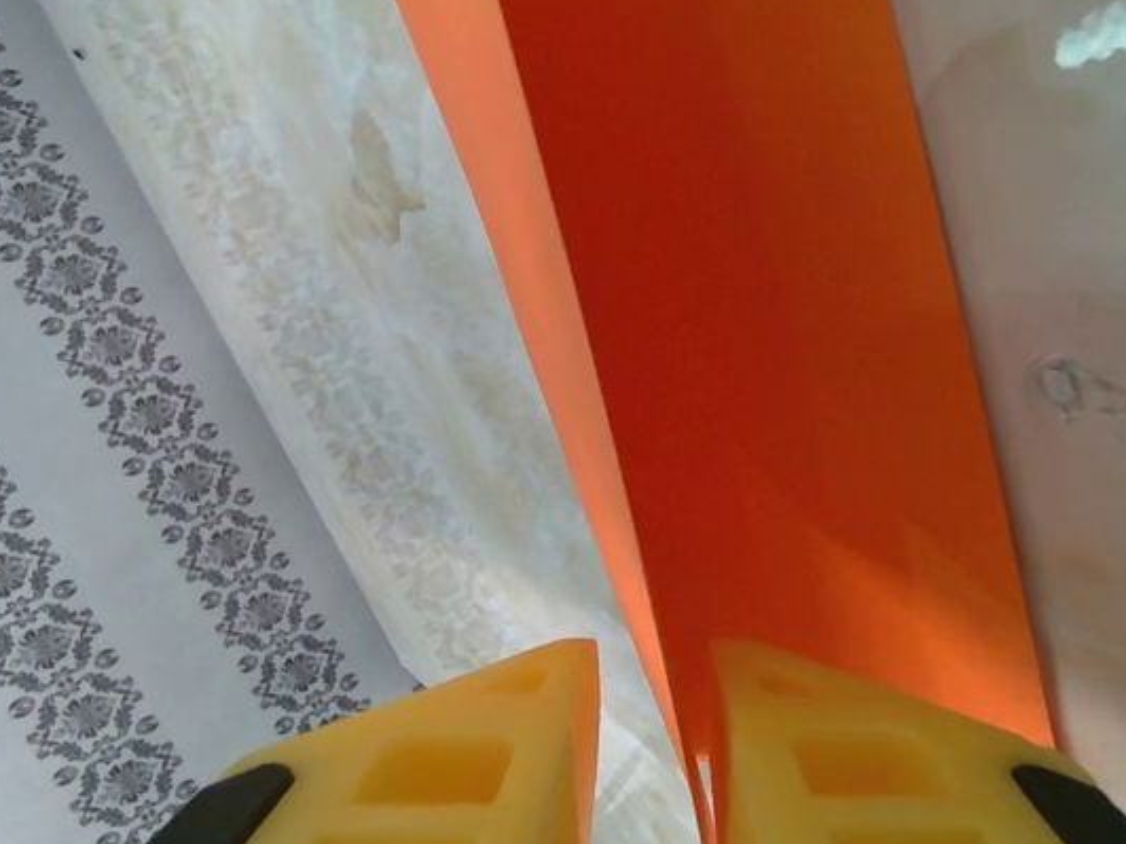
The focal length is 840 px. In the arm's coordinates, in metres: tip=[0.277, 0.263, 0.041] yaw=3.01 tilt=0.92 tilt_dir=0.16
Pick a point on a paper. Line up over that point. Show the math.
Paper: at (756, 267)
Spot straight below the gripper: (843, 537)
Gap right in the picture ≈ -0.004 m
Gap up in the picture ≈ 0.046 m
Picture right, in the arm's axes = (cos(yaw), sin(yaw)) = (cos(3.01), sin(3.01)) = (-0.991, 0.131)
Picture up, in the arm's axes = (-sin(yaw), cos(yaw)) = (-0.131, -0.991)
Move = gap right × picture right + gap up × picture up = -0.004 × (-0.991, 0.131) + 0.046 × (-0.131, -0.991) = (-0.002, -0.046) m
New position = tip + move = (0.277, 0.263) + (-0.002, -0.046) = (0.275, 0.217) m
Length of the move = √((-0.002)² + (-0.046)²) = 0.046 m
Lined up to begin with (within 0.02 m)? 0.046 ≥ 0.02, so no
